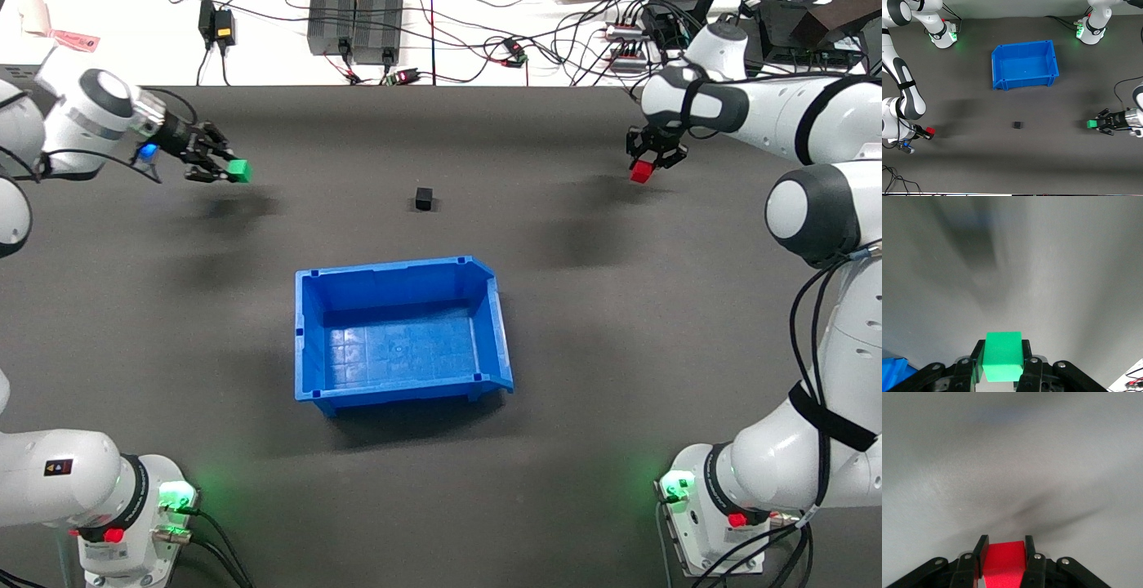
The spot at pixel x=1114, y=534 lies at roughly 199 mm from the camera.
The z-distance from the camera to the spot at pixel x=1045, y=540 is 203 mm.
Looking through the camera, the red cube near x=1003, y=564 is about 131 mm away.
The camera's distance to the spot at pixel x=1035, y=485 comes out to 187 mm.
